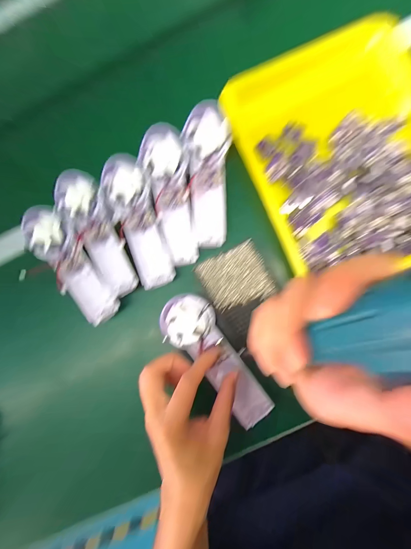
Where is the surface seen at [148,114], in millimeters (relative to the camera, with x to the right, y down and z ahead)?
(-177, -492, 681)

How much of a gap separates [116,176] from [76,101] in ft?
1.214

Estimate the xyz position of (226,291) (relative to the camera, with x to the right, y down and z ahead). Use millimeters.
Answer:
(28, 23, 297)

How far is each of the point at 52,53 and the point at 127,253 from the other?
49.9 cm

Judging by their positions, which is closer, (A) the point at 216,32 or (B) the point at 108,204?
(B) the point at 108,204

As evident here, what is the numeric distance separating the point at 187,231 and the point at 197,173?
0.275 feet

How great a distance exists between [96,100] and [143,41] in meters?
0.288

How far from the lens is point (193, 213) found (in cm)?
30.9

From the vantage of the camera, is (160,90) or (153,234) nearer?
(153,234)

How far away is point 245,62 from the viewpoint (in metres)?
0.839

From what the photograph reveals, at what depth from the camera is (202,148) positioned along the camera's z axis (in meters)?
0.302

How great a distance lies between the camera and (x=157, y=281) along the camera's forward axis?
30.1cm

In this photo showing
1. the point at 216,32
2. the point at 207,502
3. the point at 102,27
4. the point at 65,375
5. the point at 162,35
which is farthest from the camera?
the point at 216,32

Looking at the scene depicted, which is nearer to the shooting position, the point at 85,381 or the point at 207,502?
the point at 207,502

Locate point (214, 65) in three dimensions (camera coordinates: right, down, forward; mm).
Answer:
(34, -762, 804)

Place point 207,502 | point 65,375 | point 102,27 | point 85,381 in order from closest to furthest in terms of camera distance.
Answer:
point 207,502, point 65,375, point 85,381, point 102,27

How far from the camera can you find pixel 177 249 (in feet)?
1.024

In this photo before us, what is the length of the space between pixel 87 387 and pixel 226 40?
1.147 m

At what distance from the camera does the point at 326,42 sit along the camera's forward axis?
0.310m

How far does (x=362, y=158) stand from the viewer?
0.297 m

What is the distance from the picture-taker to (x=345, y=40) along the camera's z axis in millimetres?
306

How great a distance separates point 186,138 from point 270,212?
152mm

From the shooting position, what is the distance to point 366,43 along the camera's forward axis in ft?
0.991
